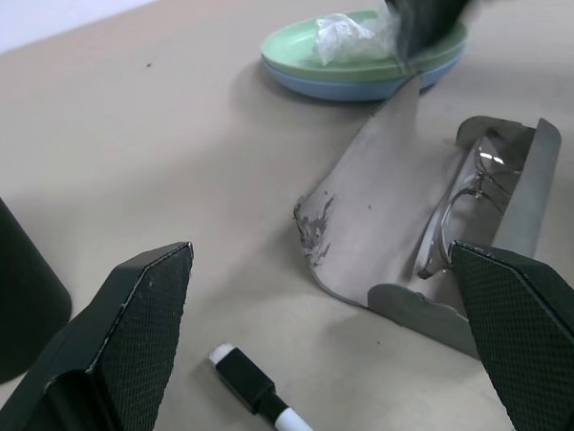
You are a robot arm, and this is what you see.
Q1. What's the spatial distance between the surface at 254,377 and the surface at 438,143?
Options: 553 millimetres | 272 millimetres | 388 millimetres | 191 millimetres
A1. 191 millimetres

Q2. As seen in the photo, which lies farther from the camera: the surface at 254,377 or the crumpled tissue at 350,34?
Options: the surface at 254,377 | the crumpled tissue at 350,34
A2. the crumpled tissue at 350,34

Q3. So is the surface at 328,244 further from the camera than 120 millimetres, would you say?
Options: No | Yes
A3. Yes

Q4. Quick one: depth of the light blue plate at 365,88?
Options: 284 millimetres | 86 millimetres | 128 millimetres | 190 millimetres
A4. 284 millimetres

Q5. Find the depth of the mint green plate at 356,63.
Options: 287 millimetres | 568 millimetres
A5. 287 millimetres

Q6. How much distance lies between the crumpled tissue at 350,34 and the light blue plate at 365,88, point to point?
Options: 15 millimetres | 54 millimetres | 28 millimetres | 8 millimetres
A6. 54 millimetres

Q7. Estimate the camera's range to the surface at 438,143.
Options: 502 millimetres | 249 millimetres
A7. 249 millimetres

